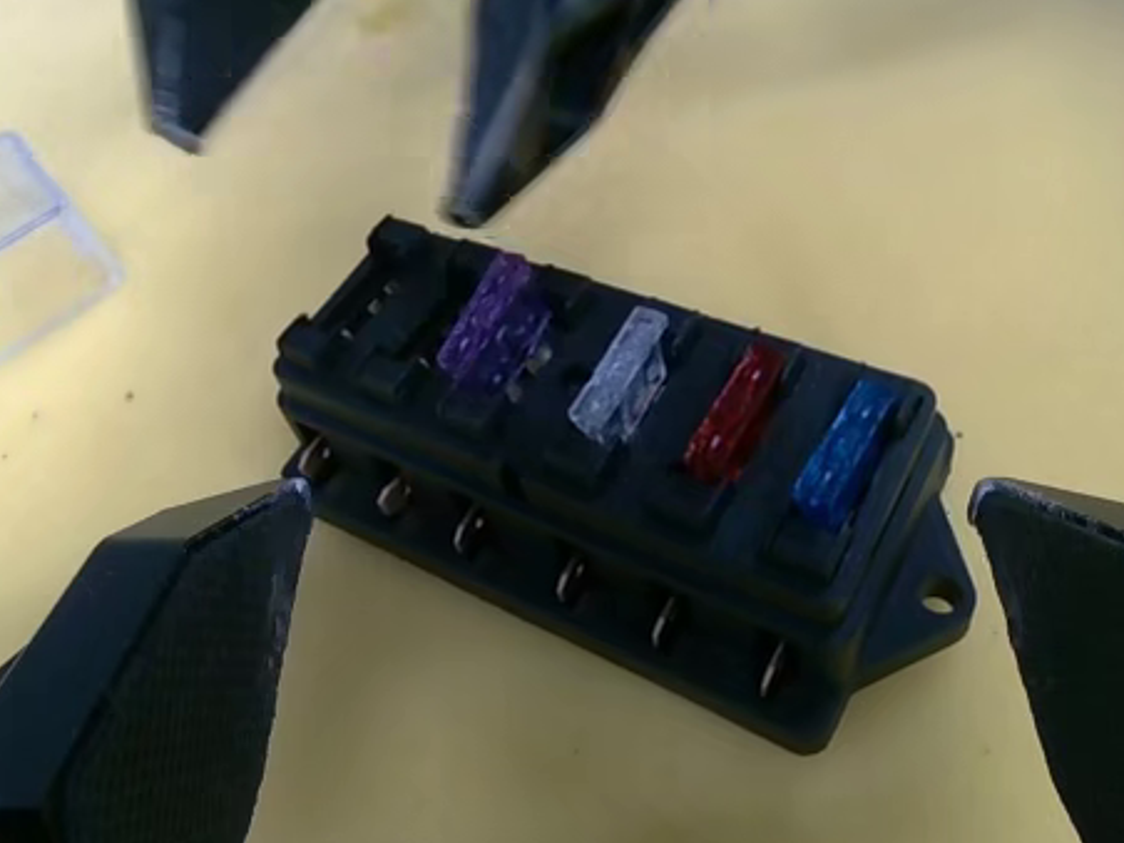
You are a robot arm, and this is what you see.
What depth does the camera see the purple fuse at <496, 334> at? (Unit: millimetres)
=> It's 142 mm away.
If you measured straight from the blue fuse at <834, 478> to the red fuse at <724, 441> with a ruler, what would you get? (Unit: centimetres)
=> Somewhere around 1.5 cm.
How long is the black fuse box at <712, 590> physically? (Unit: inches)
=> close to 4.1 in
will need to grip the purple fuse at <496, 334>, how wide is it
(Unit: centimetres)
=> I'd say 1.2 cm.
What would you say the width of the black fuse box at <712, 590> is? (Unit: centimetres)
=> I'd put it at 5.0 cm.
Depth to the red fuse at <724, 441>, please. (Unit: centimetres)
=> Looks like 12.7 cm.
